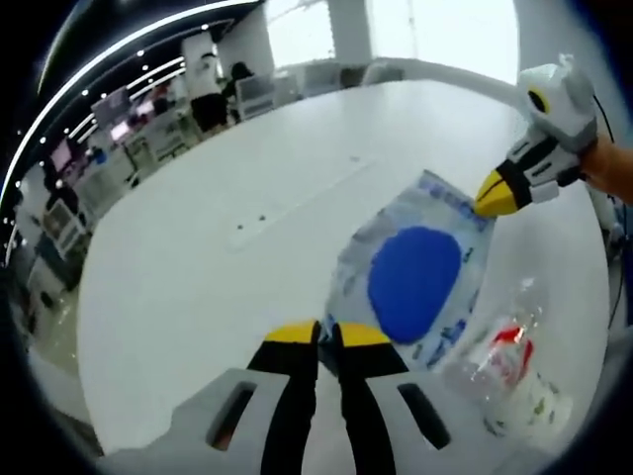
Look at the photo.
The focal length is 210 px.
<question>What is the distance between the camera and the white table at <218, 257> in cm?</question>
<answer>24.8</answer>
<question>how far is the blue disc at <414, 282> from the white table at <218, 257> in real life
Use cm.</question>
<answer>23.1</answer>
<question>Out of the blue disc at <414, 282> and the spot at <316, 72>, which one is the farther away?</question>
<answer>spot at <316, 72></answer>
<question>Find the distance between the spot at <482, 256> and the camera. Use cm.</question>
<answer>16.8</answer>
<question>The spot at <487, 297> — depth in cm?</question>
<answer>16.2</answer>
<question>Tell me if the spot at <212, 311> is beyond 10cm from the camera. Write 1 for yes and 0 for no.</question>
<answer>1</answer>
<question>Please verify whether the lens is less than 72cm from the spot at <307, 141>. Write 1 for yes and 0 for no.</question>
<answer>1</answer>
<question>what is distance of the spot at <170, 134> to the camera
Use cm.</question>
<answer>187.5</answer>
